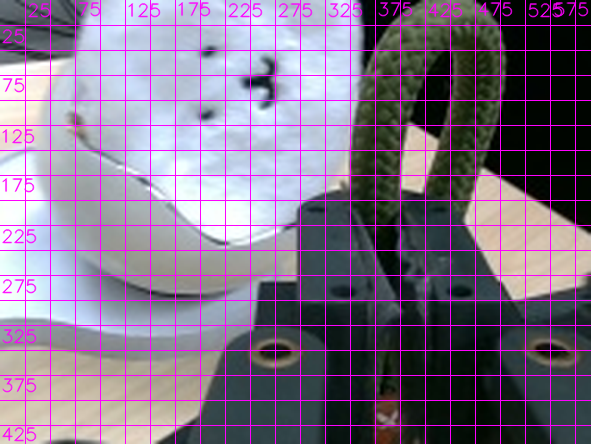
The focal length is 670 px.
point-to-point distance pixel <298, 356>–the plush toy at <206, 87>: 22.6 cm
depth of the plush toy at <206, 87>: 28.2 cm
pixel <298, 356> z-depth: 7.1 cm
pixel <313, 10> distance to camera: 29.0 cm
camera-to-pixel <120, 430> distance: 27.0 cm
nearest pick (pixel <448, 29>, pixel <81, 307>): Pixel <448, 29>
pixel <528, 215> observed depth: 52.4 cm
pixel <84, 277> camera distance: 31.2 cm
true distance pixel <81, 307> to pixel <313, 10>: 16.6 cm
